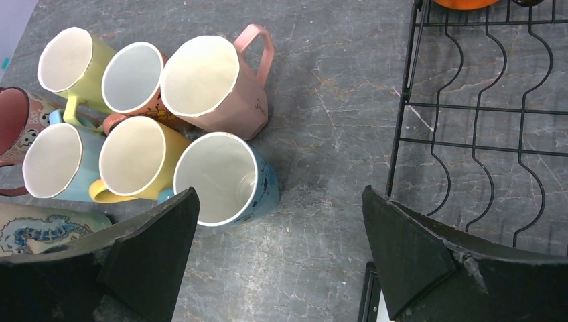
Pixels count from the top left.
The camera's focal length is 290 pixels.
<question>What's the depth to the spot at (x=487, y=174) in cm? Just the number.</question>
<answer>26.3</answer>
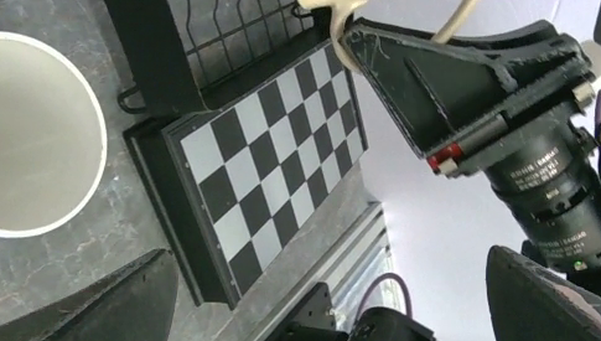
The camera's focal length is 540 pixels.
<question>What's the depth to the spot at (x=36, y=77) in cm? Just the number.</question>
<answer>24.4</answer>
